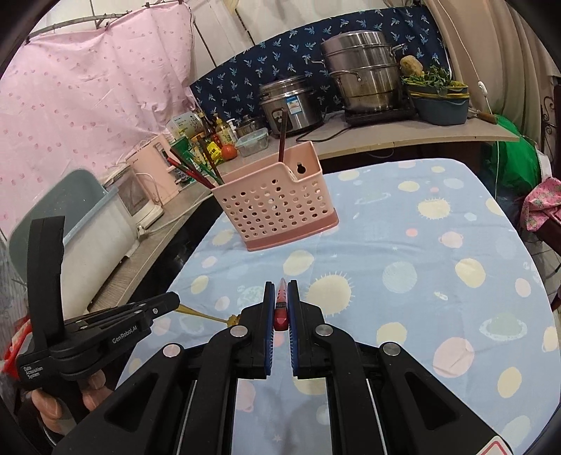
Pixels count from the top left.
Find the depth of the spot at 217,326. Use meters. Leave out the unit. 0.309
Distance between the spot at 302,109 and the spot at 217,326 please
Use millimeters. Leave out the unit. 851
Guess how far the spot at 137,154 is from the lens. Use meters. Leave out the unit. 0.625
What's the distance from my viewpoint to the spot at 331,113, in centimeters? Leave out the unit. 105.8
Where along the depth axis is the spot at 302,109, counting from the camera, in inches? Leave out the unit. 31.4
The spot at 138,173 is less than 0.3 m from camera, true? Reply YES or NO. NO.
